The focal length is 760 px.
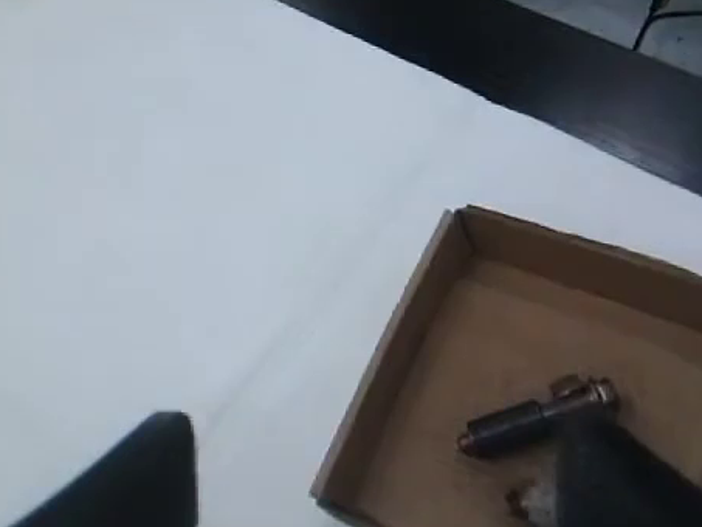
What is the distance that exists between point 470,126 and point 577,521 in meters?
0.342

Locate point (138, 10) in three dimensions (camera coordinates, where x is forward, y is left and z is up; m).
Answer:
(0.524, 0.144, 0.173)

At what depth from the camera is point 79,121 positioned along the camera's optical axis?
490 mm

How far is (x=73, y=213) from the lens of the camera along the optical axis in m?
0.460

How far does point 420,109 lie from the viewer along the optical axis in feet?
1.449

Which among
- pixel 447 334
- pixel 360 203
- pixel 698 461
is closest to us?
pixel 698 461

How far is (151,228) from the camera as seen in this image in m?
0.444

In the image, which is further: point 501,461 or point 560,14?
point 560,14

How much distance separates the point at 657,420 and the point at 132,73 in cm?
37.7

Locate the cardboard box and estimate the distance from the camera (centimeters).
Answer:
(392,366), 35.5 centimeters

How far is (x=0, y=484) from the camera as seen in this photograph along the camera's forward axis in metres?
0.395

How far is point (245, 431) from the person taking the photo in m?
0.380

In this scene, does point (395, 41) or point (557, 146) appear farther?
point (395, 41)

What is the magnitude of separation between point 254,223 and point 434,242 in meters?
0.119

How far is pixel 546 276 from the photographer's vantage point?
0.377 meters

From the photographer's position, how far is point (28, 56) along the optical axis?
525 millimetres

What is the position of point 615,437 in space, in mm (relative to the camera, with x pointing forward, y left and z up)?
(104, -36, -24)

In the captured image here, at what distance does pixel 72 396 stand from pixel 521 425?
0.234 metres
